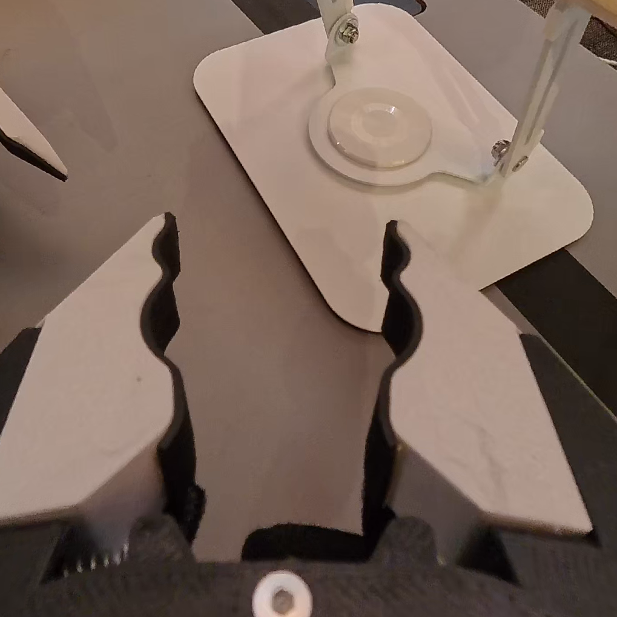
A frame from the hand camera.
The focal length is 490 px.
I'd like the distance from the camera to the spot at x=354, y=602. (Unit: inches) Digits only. 2.1
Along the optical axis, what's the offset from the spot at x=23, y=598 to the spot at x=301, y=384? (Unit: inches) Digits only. 7.2
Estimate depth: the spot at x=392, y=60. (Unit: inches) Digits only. 12.6
